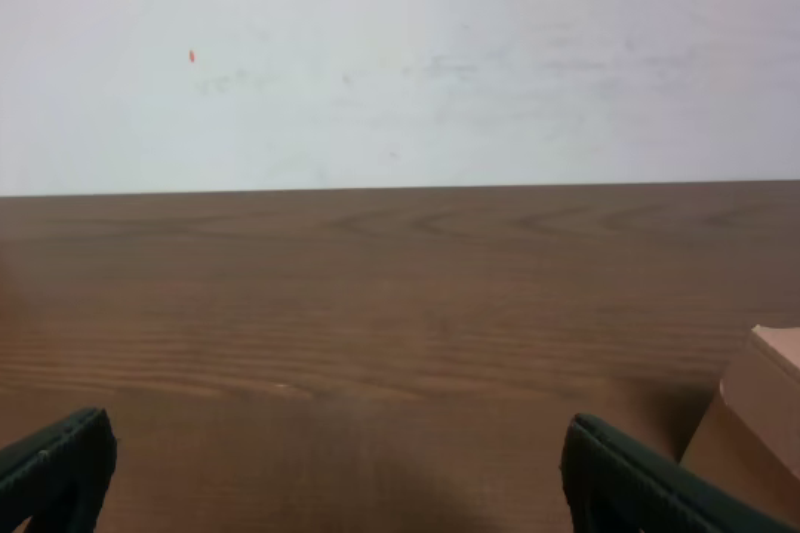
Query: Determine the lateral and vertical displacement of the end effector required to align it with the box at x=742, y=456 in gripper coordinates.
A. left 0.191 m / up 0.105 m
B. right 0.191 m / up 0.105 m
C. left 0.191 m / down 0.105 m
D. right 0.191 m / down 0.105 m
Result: D.
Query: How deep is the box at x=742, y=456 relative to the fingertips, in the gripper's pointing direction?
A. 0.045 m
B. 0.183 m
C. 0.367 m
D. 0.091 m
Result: D.
